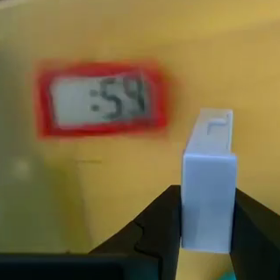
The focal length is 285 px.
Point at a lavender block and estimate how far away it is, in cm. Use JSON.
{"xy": [208, 194], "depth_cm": 8.7}
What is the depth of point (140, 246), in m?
0.062
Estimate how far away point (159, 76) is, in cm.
15.0
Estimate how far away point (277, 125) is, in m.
0.146
